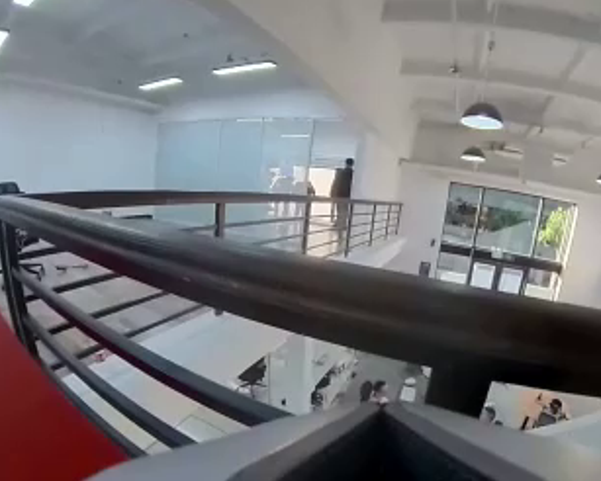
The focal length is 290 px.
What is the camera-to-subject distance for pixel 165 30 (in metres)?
4.393

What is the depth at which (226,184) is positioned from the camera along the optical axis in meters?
5.889

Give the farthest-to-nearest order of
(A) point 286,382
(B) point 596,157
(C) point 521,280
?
(C) point 521,280 → (B) point 596,157 → (A) point 286,382

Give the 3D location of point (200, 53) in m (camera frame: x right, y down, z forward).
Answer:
(-1.893, -3.316, 5.044)

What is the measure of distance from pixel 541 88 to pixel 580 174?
106.77 inches

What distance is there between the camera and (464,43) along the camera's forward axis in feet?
10.934

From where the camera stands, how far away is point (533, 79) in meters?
3.316

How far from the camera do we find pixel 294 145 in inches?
205.88

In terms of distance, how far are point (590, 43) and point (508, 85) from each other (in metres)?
1.510

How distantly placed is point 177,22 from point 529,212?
7.704 meters

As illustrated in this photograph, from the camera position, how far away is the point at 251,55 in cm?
425.1

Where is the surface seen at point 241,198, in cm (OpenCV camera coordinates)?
(-41.2, -29.4, 213.5)

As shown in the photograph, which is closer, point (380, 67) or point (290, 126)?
point (380, 67)

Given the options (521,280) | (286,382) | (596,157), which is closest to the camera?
(286,382)

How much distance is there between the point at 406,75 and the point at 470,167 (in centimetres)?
277.5

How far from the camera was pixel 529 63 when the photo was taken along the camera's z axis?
10.243 ft

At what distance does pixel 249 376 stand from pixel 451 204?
18.751 feet

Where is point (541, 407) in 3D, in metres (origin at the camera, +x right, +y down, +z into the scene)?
(3.631, 2.621, 3.171)

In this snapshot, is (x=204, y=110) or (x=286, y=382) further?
(x=204, y=110)

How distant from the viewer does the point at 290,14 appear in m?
1.996

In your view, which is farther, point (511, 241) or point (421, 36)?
point (511, 241)

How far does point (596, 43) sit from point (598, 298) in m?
5.614

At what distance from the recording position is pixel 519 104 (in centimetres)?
423.7
